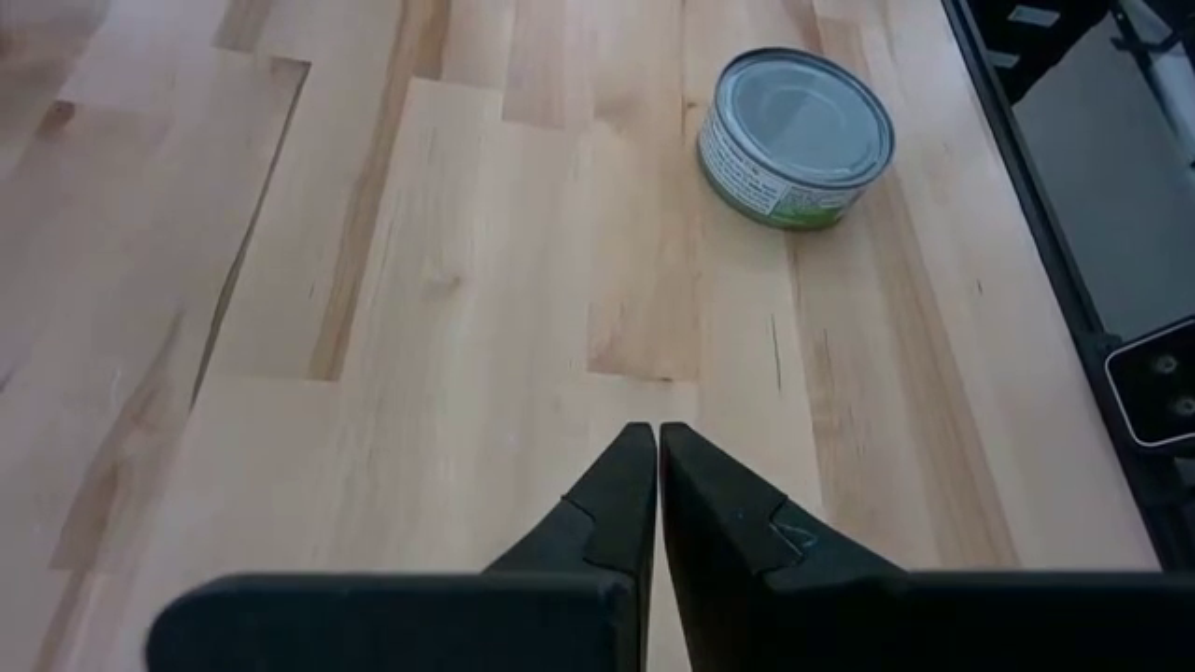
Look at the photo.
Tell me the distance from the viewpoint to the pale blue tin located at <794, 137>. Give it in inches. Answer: 10.4 in
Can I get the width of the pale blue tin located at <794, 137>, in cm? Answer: 7.9 cm
